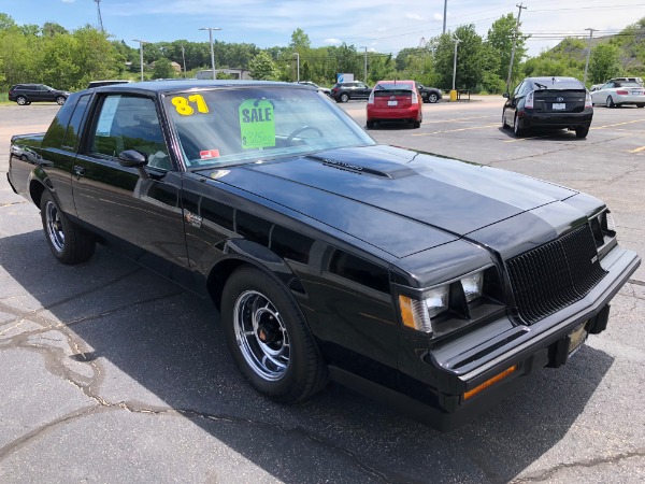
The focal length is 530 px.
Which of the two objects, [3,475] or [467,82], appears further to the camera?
[467,82]

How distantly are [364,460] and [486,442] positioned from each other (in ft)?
1.97

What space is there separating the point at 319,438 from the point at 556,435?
1139mm

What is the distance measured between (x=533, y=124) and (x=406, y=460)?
12.9 metres

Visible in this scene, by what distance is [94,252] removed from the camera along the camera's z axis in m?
5.00

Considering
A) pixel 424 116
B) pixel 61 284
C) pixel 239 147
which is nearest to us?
pixel 239 147

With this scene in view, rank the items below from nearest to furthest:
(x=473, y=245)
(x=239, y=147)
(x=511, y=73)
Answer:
(x=473, y=245), (x=239, y=147), (x=511, y=73)

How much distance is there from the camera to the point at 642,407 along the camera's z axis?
2.77 meters

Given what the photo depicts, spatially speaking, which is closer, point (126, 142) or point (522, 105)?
point (126, 142)

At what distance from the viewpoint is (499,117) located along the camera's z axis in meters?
22.6

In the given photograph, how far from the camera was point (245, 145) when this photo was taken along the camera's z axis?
3.44m

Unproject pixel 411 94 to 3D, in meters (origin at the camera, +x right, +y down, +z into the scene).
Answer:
(2.87, -4.78, 17.30)

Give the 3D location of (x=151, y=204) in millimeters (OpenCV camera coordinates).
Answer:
(-1080, -234, 3367)

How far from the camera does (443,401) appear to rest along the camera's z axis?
2025 mm

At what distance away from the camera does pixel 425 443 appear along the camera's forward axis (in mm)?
2543

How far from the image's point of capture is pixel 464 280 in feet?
7.24

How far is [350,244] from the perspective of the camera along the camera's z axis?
2238 mm

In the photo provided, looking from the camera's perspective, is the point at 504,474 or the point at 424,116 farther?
the point at 424,116

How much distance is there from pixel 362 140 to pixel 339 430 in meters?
2.21

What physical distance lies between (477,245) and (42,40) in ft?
274

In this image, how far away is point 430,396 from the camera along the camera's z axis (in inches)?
80.9

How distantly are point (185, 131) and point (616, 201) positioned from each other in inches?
238

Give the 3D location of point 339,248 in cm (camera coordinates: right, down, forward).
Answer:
(7, 3, 226)
